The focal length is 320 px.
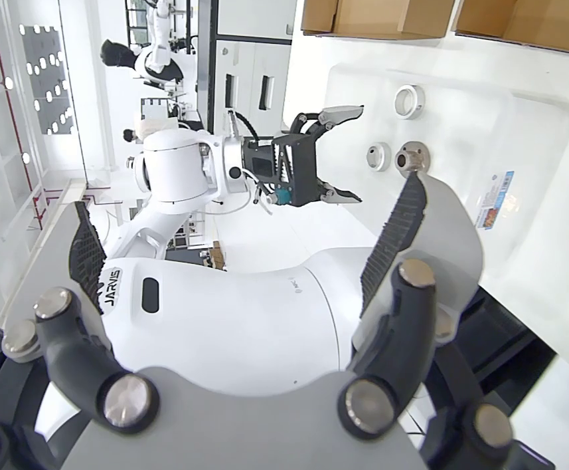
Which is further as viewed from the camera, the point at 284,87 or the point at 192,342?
the point at 284,87

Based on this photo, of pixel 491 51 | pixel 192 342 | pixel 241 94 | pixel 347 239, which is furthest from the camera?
pixel 347 239

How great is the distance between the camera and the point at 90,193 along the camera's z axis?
5.888 m

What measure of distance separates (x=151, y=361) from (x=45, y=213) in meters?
7.063

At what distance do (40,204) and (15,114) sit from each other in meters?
1.727

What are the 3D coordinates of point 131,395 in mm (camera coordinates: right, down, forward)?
(-29, 30, 60)

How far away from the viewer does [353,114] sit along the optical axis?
363 millimetres

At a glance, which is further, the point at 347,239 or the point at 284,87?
the point at 347,239

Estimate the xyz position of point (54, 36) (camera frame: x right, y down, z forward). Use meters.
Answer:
(-3.735, -3.147, 4.306)

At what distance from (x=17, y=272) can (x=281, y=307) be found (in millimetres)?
6574

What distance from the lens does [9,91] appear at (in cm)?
447.9

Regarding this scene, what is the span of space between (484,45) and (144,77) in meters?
2.093

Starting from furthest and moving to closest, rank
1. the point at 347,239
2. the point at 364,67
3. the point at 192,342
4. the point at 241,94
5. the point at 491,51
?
the point at 347,239 → the point at 241,94 → the point at 364,67 → the point at 192,342 → the point at 491,51

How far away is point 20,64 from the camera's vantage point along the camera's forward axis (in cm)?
434.5

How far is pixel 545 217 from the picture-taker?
1.080ft

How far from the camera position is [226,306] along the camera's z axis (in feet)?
1.567

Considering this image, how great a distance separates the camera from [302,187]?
304mm

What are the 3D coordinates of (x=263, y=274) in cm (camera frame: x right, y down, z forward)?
(-4.5, 6.9, 57.2)

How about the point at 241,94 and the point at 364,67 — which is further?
the point at 241,94

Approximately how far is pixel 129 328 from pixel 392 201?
0.423 m

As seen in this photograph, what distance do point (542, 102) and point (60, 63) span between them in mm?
6407

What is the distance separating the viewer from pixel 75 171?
218.54 inches

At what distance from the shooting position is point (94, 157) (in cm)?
551.2
